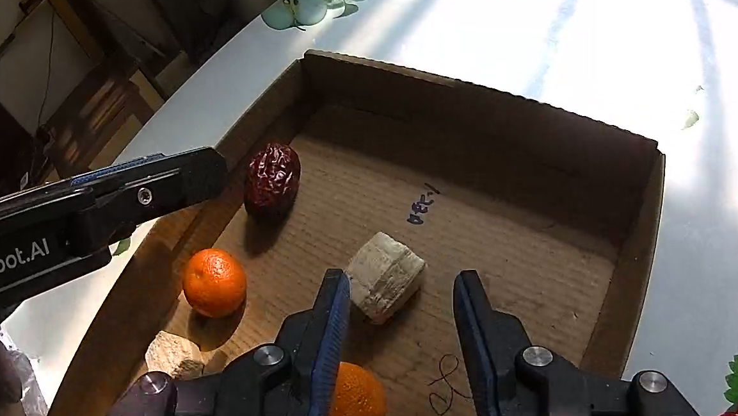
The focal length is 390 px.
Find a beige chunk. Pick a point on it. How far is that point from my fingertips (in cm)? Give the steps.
Where the fingertips would meet: at (401, 286), depth ≈ 12.9 cm
Beige chunk: at (384, 272), depth ≈ 14.7 cm
Ahead = object depth - fingertip depth = 14.7 - 12.9 = 1.8 cm
Right of the fingertips ≈ -0.6 cm
Down from the fingertips ≈ -0.1 cm
Total distance = √(ahead² + right² + down²) = √(1.8² + (-0.6)² + (-0.1)²) = 1.9 cm
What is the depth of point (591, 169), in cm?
16.5
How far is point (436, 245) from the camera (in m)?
0.17
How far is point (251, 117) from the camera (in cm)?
20.8
